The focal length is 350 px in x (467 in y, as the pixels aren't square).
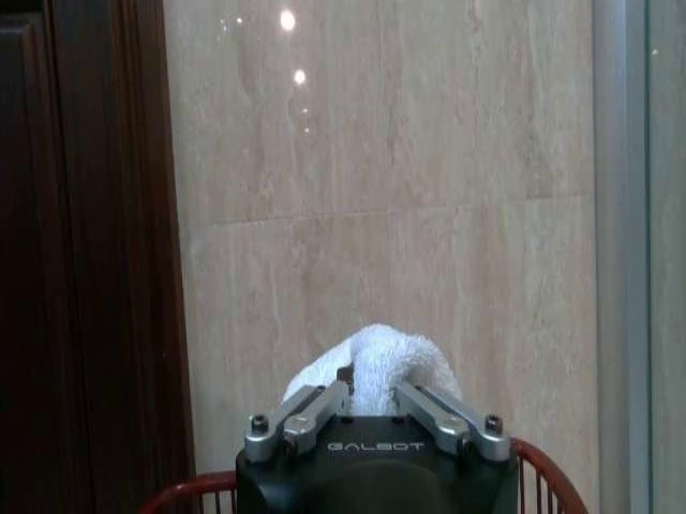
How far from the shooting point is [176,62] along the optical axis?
0.397 m

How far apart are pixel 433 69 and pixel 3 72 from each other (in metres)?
0.592

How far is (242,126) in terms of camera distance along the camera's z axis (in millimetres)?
404

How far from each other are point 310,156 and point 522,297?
11.33 inches

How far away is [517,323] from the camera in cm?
42.6

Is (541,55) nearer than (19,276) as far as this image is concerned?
Yes

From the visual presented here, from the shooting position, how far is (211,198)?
15.97 inches

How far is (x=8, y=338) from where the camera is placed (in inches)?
19.91

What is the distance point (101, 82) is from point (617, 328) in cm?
71.6

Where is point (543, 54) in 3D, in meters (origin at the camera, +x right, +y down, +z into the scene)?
(0.238, -0.190, 0.414)

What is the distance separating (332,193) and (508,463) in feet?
1.053

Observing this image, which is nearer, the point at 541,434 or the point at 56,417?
the point at 541,434

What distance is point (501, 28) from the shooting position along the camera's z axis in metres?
0.411

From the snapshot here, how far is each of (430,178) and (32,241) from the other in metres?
0.564

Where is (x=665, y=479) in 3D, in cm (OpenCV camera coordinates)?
(35.2, 17.7, 38.2)

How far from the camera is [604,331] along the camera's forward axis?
0.413 metres

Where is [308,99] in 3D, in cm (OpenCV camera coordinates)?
(-4.4, -14.6, 40.6)

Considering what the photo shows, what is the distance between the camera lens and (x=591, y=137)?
0.419 metres

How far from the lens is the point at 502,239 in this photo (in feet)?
1.383

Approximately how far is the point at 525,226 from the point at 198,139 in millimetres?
398

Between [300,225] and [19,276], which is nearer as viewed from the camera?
[300,225]
